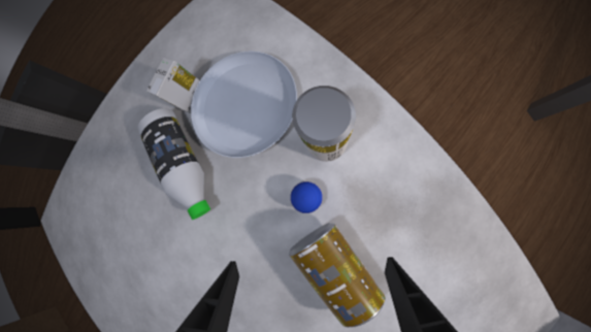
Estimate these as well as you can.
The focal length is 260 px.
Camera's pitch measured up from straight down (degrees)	9°
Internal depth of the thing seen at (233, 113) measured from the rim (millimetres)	16 mm
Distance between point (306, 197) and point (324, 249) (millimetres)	63 mm
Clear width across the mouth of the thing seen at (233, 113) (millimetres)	152 mm
